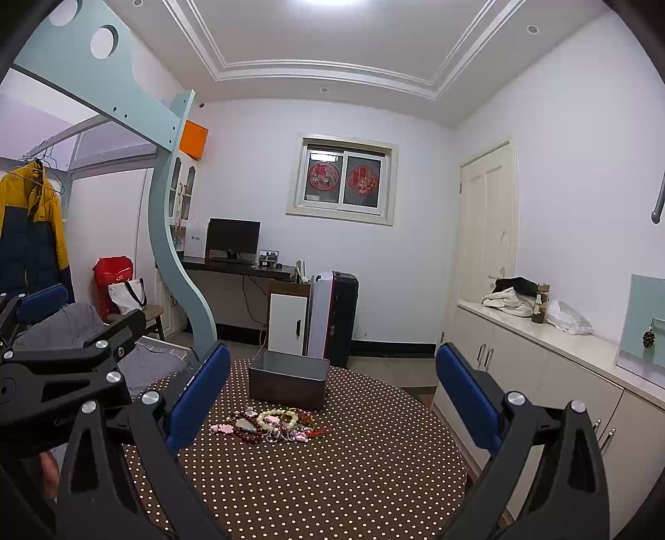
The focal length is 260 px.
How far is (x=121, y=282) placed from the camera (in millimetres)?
1386

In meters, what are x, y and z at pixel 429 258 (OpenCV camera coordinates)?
(0.964, -0.129, 2.430)

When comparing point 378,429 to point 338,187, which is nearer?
point 378,429

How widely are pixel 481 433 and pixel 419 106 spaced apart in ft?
9.20

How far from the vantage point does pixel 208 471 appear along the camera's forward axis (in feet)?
0.74

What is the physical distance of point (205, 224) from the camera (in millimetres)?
2272

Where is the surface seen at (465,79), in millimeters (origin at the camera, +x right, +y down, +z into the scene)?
(1117, -1611, 1483)

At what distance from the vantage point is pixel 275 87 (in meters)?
2.01

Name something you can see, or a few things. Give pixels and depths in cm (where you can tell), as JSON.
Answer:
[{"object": "bracelets", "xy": [270, 426]}, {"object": "box", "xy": [289, 384], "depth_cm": 41.7}]

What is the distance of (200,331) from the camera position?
2.974ft

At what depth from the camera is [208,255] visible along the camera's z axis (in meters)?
2.24

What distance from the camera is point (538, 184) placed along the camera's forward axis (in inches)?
46.39

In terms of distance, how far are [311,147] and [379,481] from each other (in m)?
2.65

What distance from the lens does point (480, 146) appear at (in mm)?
1863

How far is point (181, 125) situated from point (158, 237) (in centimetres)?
49.0

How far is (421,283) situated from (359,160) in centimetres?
138.0

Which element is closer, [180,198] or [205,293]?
[180,198]

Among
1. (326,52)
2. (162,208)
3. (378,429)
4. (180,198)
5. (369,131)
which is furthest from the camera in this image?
(369,131)
